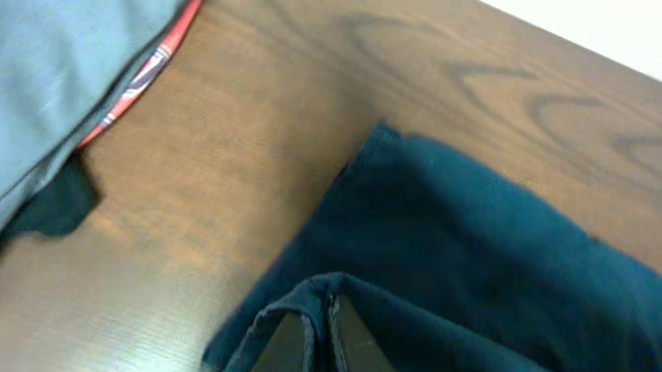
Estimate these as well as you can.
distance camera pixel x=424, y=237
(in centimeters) Roughly 31.2 cm from the viewpoint.
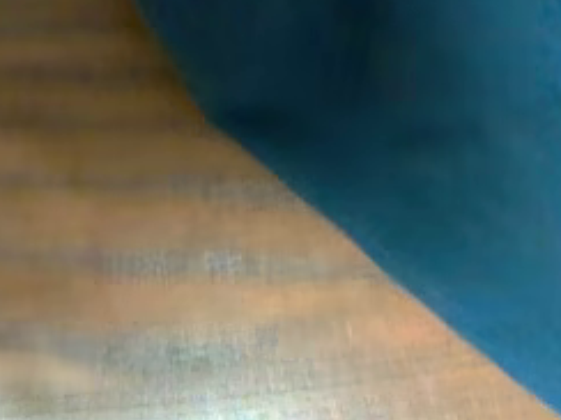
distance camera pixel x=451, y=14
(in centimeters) Roughly 15.9 cm from the viewpoint.
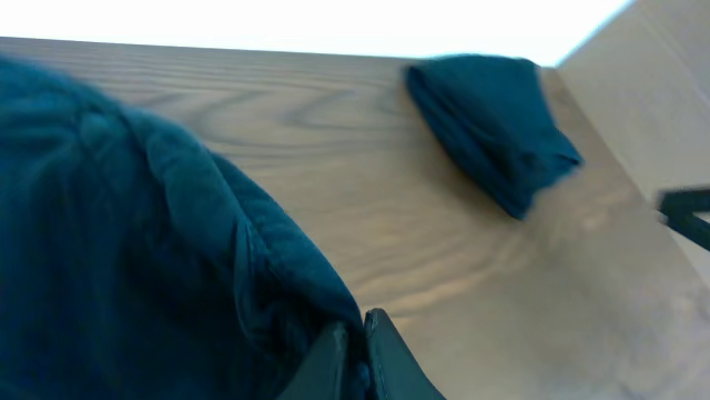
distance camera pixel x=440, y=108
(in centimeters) Roughly 49.1 cm from the viewpoint.
